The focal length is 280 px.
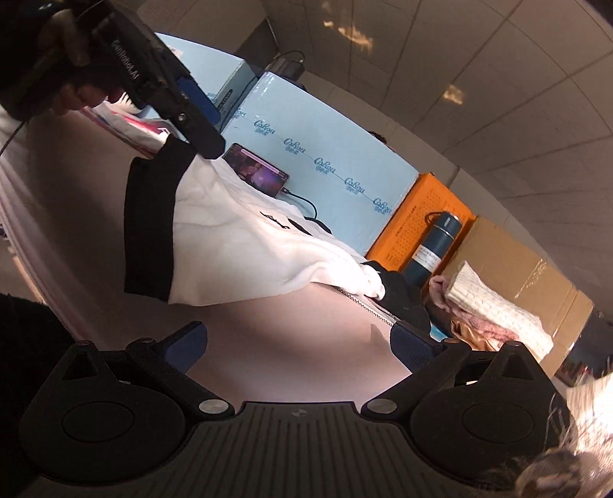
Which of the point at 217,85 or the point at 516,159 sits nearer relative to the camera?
the point at 217,85

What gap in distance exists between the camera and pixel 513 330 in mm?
361

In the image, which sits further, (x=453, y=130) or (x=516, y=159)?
(x=453, y=130)

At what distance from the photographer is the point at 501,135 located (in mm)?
2314

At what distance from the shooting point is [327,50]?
302.2 cm

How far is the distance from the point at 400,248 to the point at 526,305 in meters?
0.353

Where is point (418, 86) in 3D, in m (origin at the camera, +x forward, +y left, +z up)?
(2.640, -1.383, 1.919)

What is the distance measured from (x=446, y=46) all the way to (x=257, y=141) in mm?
2313

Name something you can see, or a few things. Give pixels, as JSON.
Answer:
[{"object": "black-banded sleeve", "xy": [149, 226]}]

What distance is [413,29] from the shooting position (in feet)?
5.788

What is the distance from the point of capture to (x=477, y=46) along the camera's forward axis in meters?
1.449

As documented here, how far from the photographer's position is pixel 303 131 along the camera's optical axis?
63.6 centimetres

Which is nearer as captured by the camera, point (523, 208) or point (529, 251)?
point (529, 251)

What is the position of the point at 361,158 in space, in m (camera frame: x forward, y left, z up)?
(0.651, -0.154, 0.233)

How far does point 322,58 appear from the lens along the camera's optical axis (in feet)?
10.825

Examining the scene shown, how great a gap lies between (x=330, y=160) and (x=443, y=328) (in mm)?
449

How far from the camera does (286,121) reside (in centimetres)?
63.0

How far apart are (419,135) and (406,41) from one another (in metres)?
2.029
